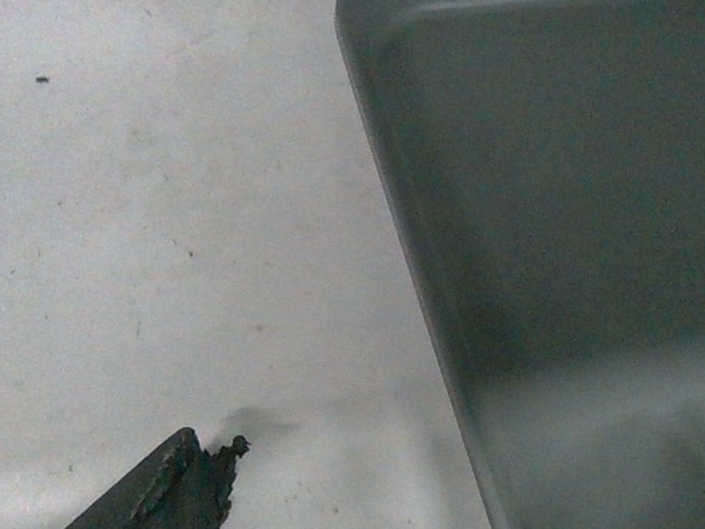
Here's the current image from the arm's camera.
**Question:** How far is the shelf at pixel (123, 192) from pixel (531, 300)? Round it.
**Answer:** 3 in

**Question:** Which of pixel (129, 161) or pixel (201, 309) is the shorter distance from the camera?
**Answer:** Pixel (201, 309)

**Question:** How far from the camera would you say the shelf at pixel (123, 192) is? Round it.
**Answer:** 6 in

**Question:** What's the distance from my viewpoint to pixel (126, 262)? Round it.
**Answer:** 5 in

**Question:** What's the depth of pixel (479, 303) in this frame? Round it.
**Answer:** 5 in

